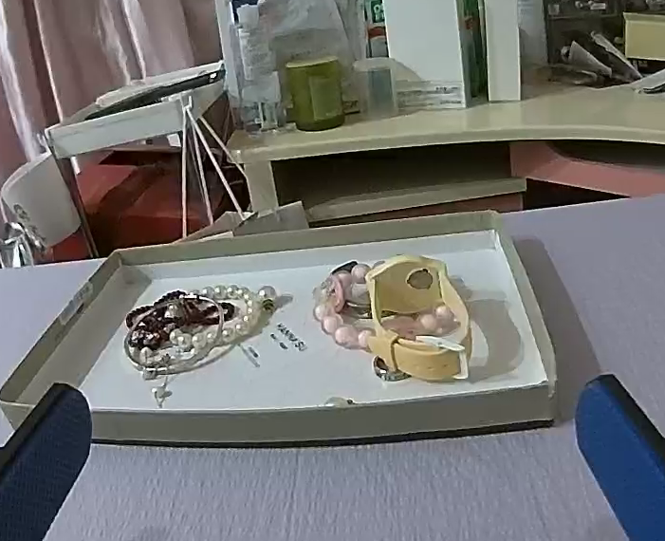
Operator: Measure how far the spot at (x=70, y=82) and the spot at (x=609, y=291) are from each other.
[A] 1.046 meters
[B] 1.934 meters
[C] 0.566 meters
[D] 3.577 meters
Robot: [A]
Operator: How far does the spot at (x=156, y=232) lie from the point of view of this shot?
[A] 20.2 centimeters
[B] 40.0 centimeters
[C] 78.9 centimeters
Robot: [C]
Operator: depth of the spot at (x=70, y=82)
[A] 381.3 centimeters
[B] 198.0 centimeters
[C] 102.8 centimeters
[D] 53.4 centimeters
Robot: [C]
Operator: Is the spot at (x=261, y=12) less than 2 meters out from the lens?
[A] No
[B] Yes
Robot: [B]
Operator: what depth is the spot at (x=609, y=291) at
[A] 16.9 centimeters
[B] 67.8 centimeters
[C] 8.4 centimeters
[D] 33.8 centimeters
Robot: [D]
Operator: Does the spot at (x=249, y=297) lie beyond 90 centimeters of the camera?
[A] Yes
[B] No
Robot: [B]
